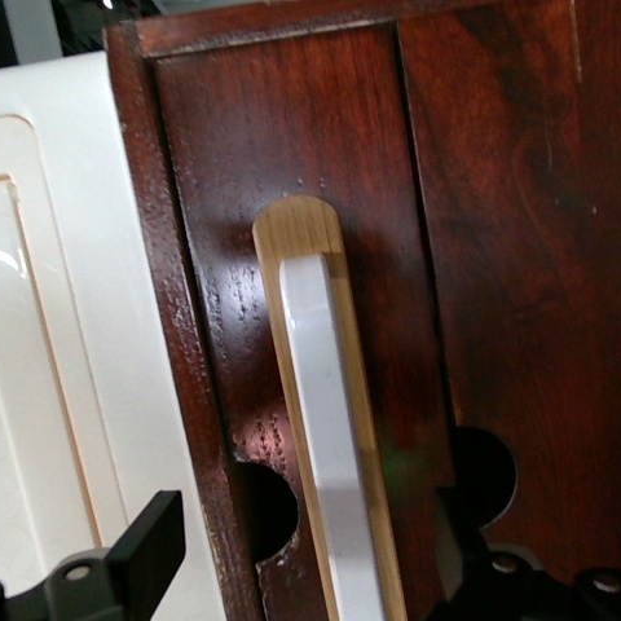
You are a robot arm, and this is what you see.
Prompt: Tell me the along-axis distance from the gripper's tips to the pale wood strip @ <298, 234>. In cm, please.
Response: About 1.4 cm, forward only.

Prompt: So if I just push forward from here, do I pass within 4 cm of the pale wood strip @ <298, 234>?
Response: No.

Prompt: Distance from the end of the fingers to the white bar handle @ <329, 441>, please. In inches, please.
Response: Around 1.0 in, I'd say.

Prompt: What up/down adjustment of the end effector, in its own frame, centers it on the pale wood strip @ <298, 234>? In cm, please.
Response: Move 7.8 cm up.

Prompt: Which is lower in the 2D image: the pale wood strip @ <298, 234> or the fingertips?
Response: The fingertips are lower in the 2D image.

